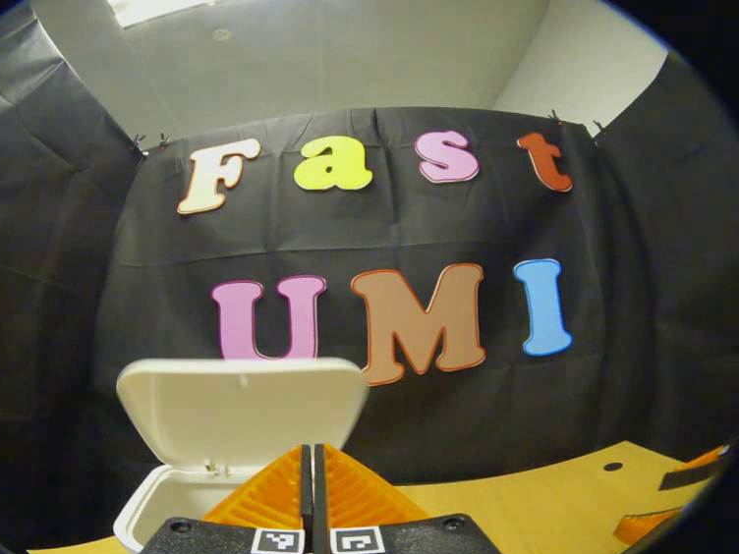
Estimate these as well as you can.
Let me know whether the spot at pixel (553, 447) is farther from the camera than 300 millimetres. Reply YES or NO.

YES.

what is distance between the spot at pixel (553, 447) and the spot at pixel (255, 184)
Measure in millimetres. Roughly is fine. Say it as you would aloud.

One thousand one hundred eighty-seven millimetres.

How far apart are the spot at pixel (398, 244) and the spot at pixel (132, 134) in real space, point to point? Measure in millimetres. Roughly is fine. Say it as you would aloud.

One thousand fifty-five millimetres.

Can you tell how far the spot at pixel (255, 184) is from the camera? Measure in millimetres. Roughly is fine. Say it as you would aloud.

Eight hundred sixteen millimetres.

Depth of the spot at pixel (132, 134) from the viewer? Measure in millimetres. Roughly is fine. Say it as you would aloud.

Seven hundred eighty-two millimetres.

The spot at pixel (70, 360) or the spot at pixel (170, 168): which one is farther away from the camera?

The spot at pixel (170, 168).

